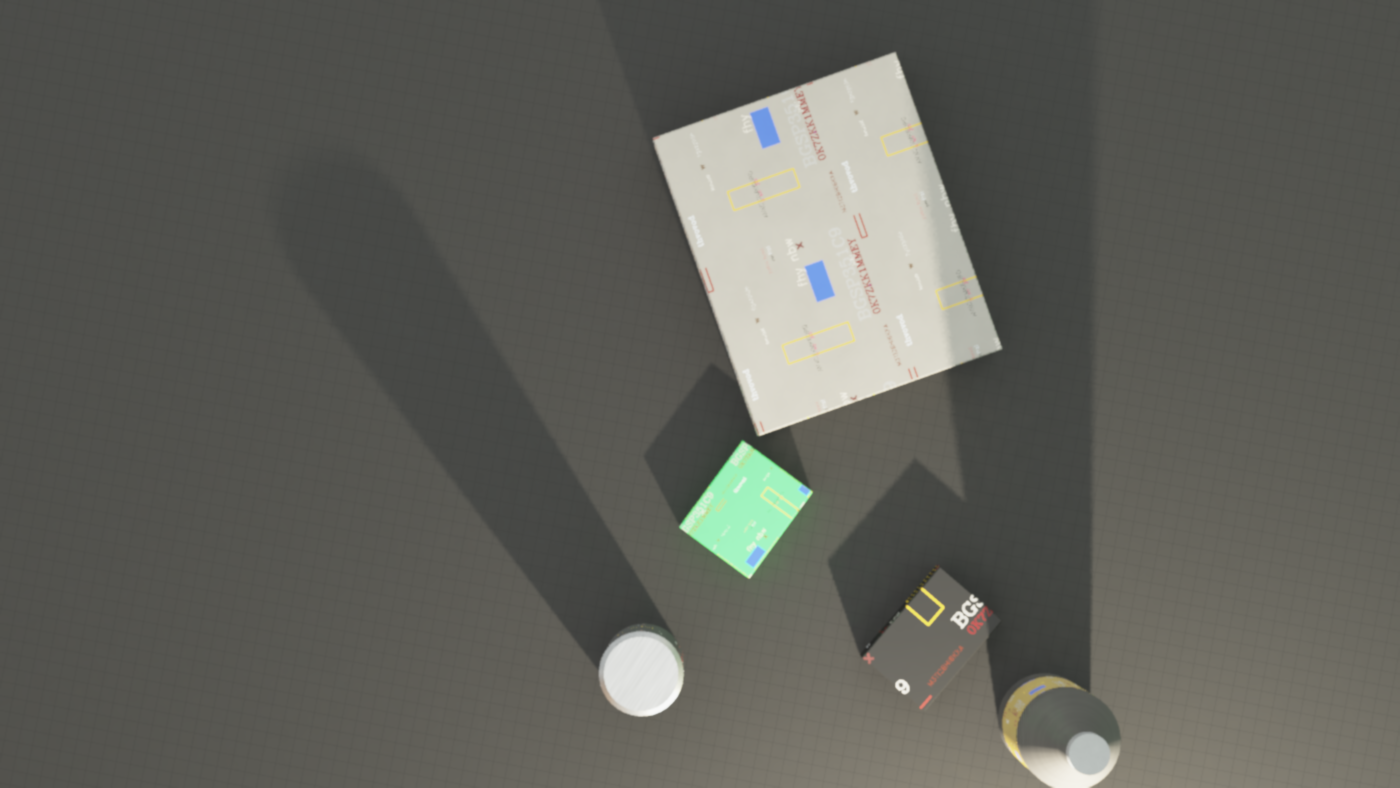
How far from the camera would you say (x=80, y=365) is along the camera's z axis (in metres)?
2.583

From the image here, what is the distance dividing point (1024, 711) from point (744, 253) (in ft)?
1.406

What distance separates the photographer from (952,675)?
254.0 cm

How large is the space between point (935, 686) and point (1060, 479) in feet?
0.659

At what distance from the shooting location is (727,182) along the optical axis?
2523 millimetres

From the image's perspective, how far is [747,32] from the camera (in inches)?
101.88

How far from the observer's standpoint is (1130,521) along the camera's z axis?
2.580m

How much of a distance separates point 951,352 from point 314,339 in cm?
52.2

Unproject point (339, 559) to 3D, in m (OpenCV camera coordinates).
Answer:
(-0.296, 0.136, 2.579)

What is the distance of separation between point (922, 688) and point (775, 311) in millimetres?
327

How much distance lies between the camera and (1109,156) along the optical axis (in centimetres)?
258.6

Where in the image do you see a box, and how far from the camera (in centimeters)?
(826, 243), 252.2 centimeters

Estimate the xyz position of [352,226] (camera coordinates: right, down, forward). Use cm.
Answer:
(-28.6, -13.8, 258.5)

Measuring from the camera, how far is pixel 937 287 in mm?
2521

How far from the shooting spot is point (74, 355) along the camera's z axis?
2.583 metres
